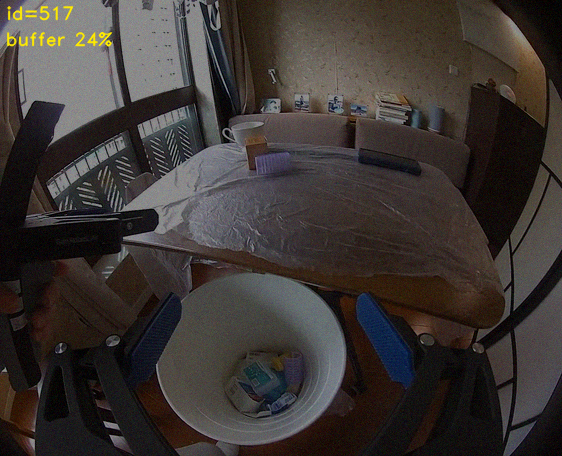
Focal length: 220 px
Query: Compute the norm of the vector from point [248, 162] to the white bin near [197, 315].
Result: The distance from point [248, 162] to the white bin near [197, 315] is 32.8 cm.
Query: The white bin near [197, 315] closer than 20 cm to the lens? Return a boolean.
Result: False
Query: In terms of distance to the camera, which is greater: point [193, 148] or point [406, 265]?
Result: Between point [193, 148] and point [406, 265], the one lying at greater depth is point [193, 148].
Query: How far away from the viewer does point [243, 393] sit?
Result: From the lens, point [243, 393] is about 34.7 cm away.
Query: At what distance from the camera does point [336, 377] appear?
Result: Seen from the camera, point [336, 377] lies at a depth of 24.0 cm.
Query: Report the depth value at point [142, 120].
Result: From the lens, point [142, 120] is about 104.8 cm away.
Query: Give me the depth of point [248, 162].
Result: Measured from the camera, point [248, 162] is 45.0 cm away.
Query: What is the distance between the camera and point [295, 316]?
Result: Relative to the camera, point [295, 316] sits at a depth of 37.0 cm.
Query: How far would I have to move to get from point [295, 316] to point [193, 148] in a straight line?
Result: The vector from point [295, 316] to point [193, 148] has a length of 178.2 cm.
